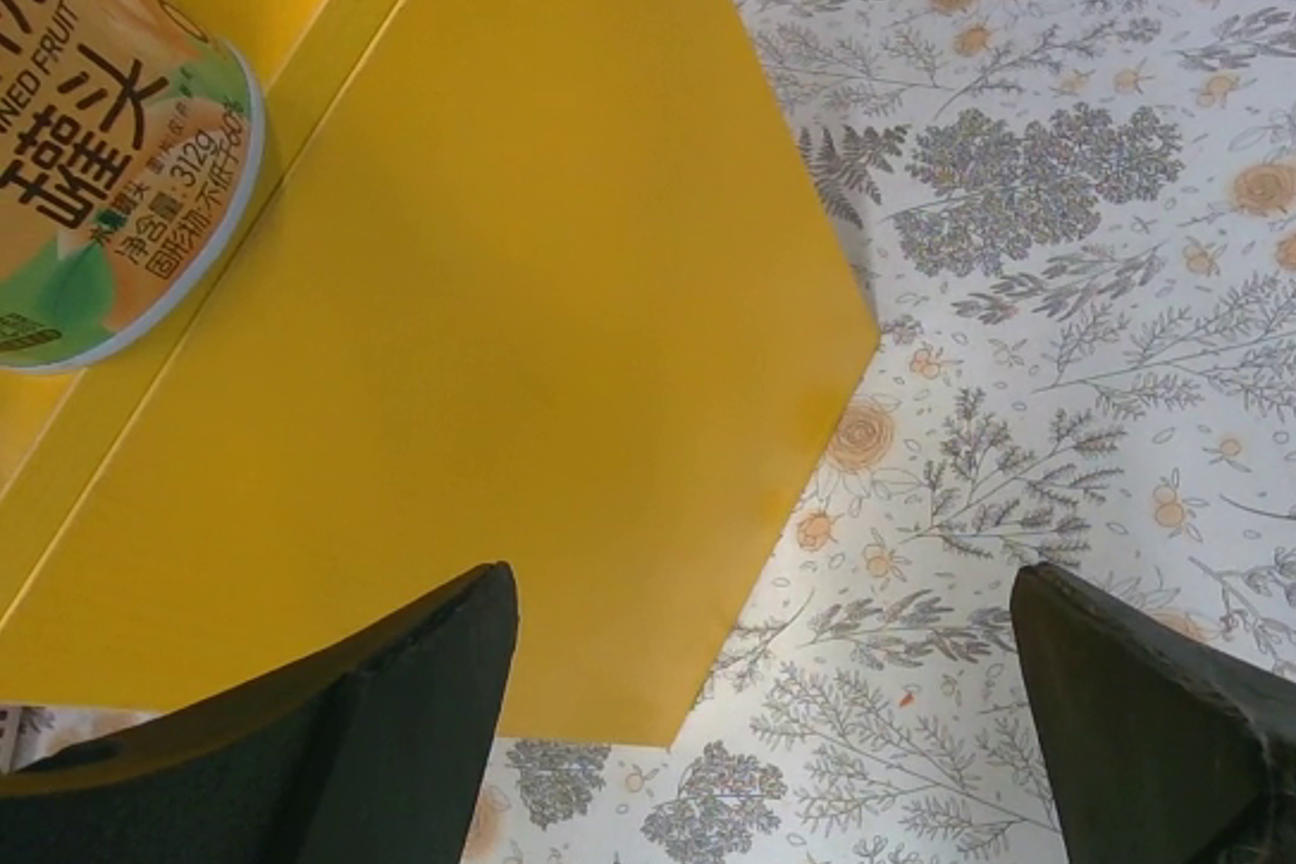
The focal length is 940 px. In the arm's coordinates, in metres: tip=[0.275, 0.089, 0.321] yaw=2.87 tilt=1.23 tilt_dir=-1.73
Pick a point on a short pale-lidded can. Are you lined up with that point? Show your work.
Short pale-lidded can: pixel (127, 110)
Spot straight below the gripper: (975, 717)
Gap right in the image ≈ -0.092 m
Gap up in the image ≈ 0.072 m
Image right, in the arm's axes = (cos(yaw), sin(yaw)) = (cos(2.87), sin(2.87)) = (-0.963, 0.268)
Image up, in the arm's axes = (-sin(yaw), cos(yaw)) = (-0.268, -0.963)
Move = gap right · image right + gap up · image up = -0.092 · (-0.963, 0.268) + 0.072 · (-0.268, -0.963) = (0.069, -0.094) m
New position = tip + move = (0.275, 0.089) + (0.069, -0.094) = (0.344, -0.005) m
Distance to move = √(0.069² + (-0.094)²) = 0.117 m
Lined up (within 0.02 m)? 0.117 ≥ 0.02, so no
